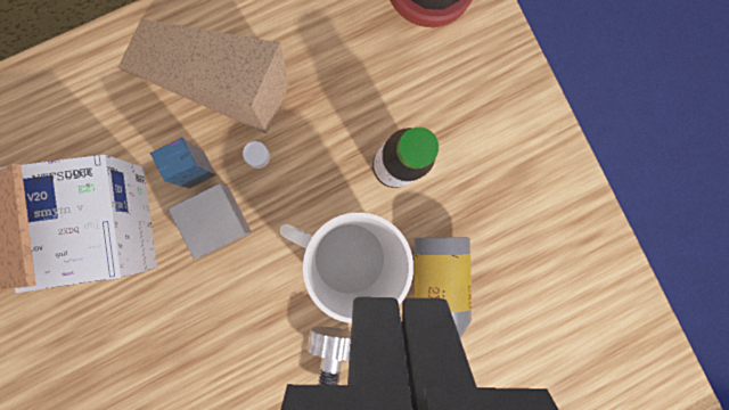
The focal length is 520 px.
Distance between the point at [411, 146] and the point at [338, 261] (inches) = 6.4 in
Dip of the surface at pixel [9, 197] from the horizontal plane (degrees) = 40 degrees
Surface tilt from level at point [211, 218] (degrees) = 0 degrees
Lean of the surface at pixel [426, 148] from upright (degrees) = 90 degrees
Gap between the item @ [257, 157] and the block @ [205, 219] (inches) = 1.1 in
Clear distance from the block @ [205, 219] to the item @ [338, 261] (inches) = 1.2 in
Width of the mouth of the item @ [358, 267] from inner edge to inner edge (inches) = 3.0 in
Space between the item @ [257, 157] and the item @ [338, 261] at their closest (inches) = 2.5 in
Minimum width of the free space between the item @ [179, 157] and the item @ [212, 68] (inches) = 1.6 in
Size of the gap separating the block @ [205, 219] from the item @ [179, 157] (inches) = 0.6 in
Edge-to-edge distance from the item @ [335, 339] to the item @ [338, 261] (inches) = 1.1 in
